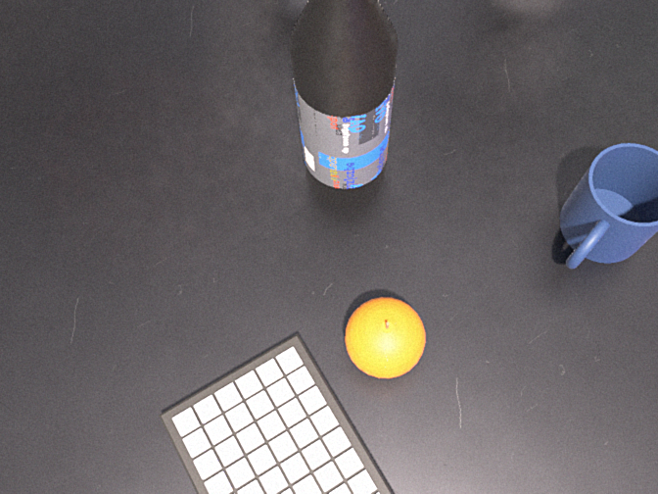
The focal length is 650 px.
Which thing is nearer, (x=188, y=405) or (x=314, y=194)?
(x=188, y=405)

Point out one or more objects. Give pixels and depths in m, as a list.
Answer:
- mug (628, 195): 0.595 m

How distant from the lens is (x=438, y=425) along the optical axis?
531 mm

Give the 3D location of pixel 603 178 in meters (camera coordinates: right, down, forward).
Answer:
(0.252, -0.062, 0.587)

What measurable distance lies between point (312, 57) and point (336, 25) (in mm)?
30

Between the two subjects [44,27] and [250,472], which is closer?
[250,472]

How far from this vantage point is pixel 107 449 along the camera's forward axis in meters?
0.532

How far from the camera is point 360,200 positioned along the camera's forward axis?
0.600m

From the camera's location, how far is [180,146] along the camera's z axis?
641 millimetres

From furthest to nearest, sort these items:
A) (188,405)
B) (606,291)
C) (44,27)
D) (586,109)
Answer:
1. (44,27)
2. (586,109)
3. (606,291)
4. (188,405)

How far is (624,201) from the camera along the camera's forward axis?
23.60 inches

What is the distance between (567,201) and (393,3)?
0.292m

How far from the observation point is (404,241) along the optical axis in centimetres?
59.5

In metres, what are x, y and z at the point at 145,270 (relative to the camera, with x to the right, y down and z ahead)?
(-0.166, 0.021, 0.592)

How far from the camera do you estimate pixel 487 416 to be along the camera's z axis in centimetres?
53.2

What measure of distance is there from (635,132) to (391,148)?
0.797 feet

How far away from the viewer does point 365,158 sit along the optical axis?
1.746 ft

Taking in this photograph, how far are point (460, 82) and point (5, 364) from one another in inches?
19.72
